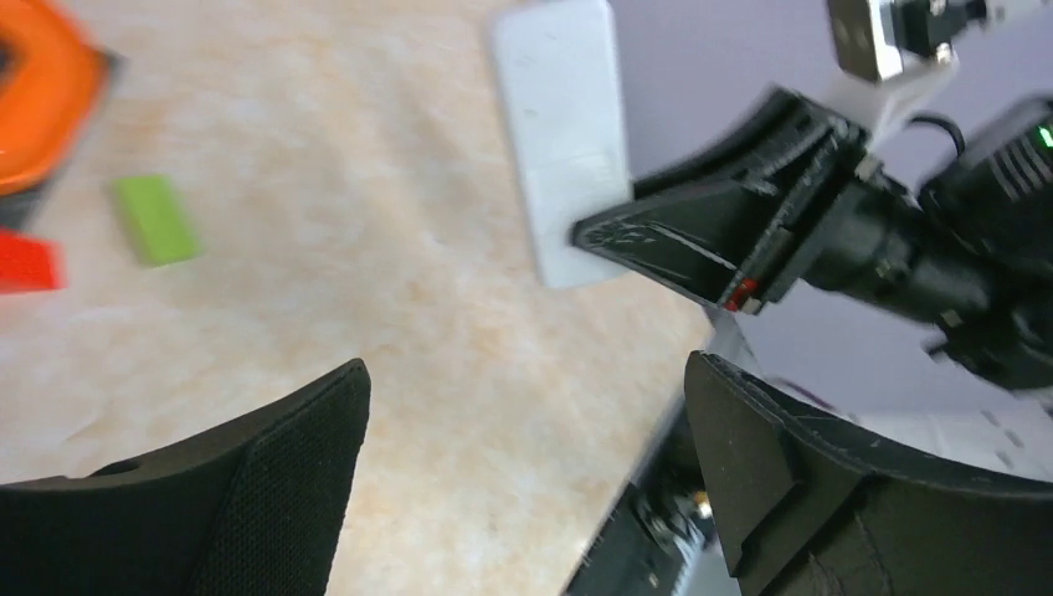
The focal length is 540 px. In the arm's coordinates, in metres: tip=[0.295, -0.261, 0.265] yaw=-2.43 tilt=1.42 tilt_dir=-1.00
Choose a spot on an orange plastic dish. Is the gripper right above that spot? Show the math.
Orange plastic dish: at (52, 73)
Spot straight below the gripper: (247, 481)
Offset right in the picture ≈ -0.154 m
Offset up in the picture ≈ 0.181 m
Picture right, in the arm's axes = (cos(yaw), sin(yaw)) = (cos(-2.43), sin(-2.43)) = (-0.757, -0.653)
Picture up, in the arm's axes = (-sin(yaw), cos(yaw)) = (0.653, -0.757)
Move = offset right * picture right + offset up * picture up = -0.154 * (-0.757, -0.653) + 0.181 * (0.653, -0.757) = (0.235, -0.036) m
Target = tip + move = (0.295, -0.261) + (0.235, -0.036) = (0.530, -0.297) m
Distance to move = sqrt(0.235^2 + (-0.036)^2) = 0.238 m
Lined up (within 0.02 m)? 0.238 >= 0.02, so no
